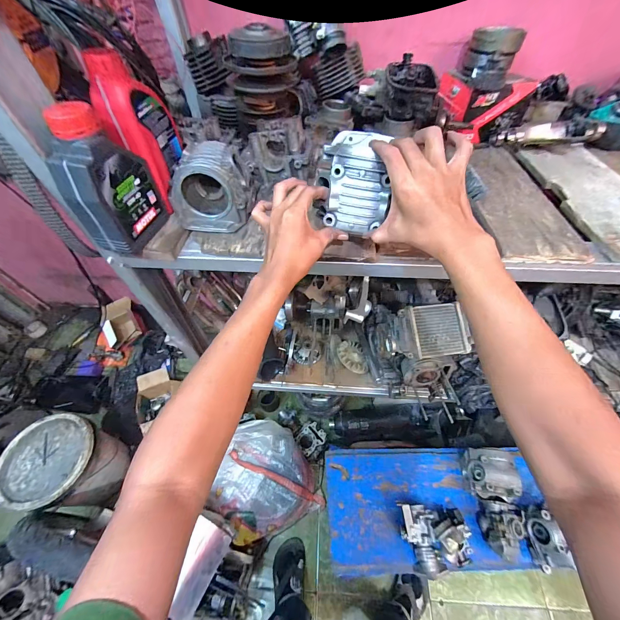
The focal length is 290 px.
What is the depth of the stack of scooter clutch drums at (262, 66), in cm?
60.0
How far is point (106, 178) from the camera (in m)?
0.389
